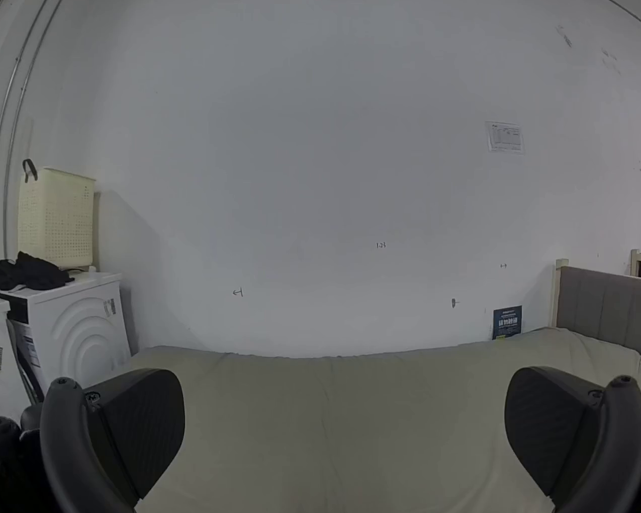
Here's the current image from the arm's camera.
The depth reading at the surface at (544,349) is 88.7 cm.
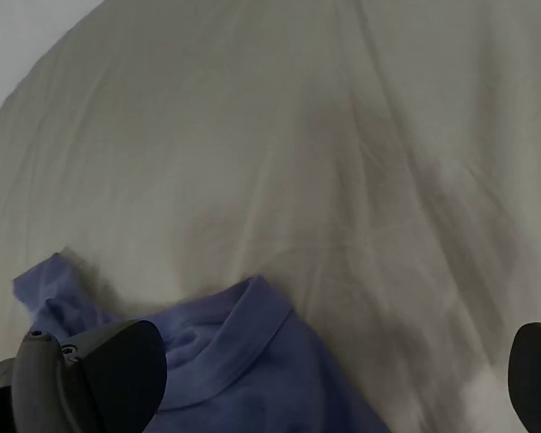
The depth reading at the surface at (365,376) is 11.1 cm.
